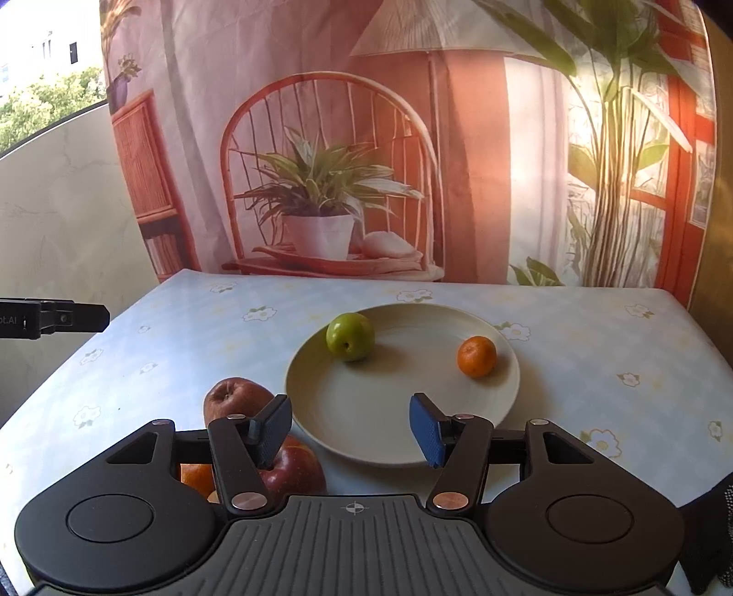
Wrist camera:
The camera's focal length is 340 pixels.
If a detector's box for the small orange seen at (476, 356) landed squarely on the green apple, is the box displaced to the left or right of where it belongs? left
Coming at the green apple from the same side as the small orange seen at (476, 356): is that the right or left in the camera image? right
